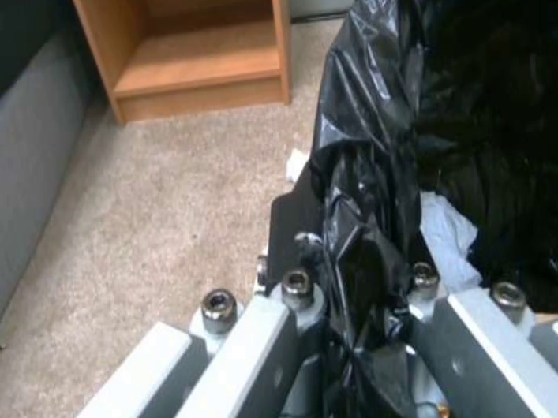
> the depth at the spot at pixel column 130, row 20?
around 90.4 cm
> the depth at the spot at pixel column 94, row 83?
around 90.7 cm
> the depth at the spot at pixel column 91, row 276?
around 61.3 cm
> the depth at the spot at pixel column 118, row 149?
around 81.1 cm
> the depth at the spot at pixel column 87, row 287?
around 60.1 cm
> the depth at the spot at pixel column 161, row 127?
around 84.0 cm
